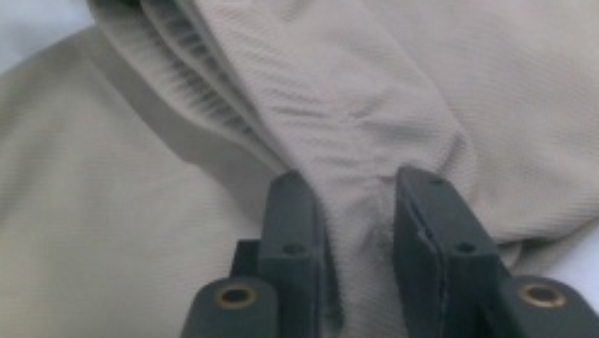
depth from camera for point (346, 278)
Its depth is about 9.1cm.
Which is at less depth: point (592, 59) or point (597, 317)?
Should be point (597, 317).
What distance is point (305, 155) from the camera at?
That's 10.1cm.
